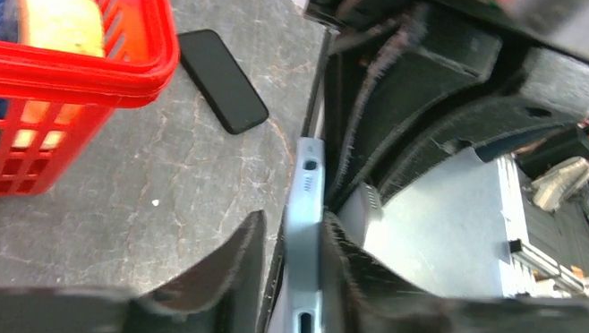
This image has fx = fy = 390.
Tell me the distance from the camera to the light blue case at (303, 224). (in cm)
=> 13.0 centimeters
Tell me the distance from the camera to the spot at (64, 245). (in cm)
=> 34.3 centimeters
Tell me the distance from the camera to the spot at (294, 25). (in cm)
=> 67.5 centimeters
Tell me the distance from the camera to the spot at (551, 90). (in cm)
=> 9.1 centimeters
